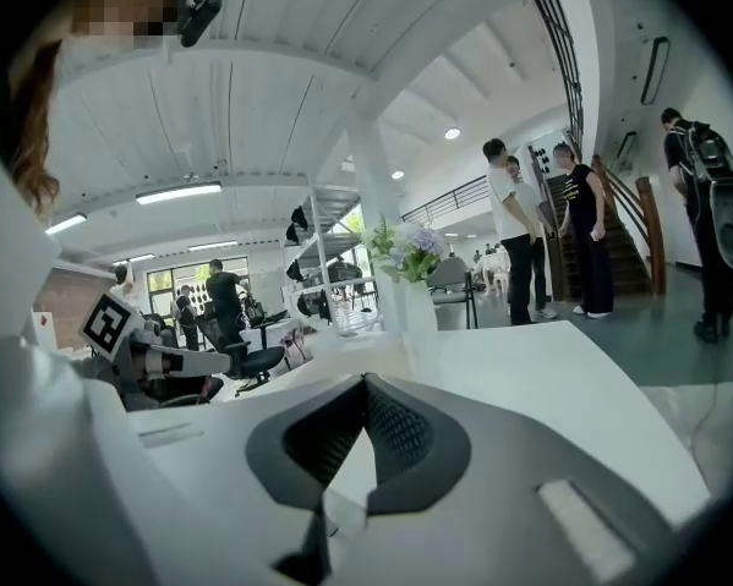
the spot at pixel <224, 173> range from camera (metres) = 1.9
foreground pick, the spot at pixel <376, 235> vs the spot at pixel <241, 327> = spot at pixel <376, 235>
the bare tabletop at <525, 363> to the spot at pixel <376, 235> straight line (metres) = 0.5
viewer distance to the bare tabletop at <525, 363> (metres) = 0.3
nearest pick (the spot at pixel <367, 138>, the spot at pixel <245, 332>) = spot at pixel <367, 138>
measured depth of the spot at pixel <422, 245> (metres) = 0.3
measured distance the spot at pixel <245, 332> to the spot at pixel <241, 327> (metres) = 0.1
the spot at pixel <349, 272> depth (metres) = 2.0
